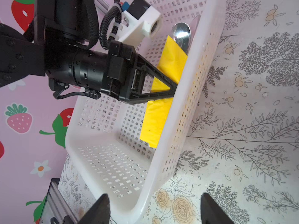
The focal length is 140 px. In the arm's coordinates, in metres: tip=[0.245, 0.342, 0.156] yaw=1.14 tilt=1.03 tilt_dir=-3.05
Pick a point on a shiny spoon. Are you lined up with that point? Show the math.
Shiny spoon: at (181, 34)
Going straight down, the gripper lands at: (218, 190)
Offset right in the image ≈ -0.014 m
Offset up in the image ≈ 0.253 m
Image right, in the arm's axes = (cos(yaw), sin(yaw)) = (cos(1.14), sin(1.14)) = (0.418, 0.909)
Image up, in the arm's axes = (-sin(yaw), cos(yaw)) = (-0.909, 0.418)
Move = offset right * image right + offset up * image up = -0.014 * (0.418, 0.909) + 0.253 * (-0.909, 0.418) = (-0.236, 0.093) m
New position = tip + move = (0.245, 0.342) + (-0.236, 0.093) = (0.009, 0.435) m
Distance to move = sqrt((-0.236)^2 + 0.093^2) = 0.254 m
Lined up (within 0.02 m)? 0.254 >= 0.02, so no
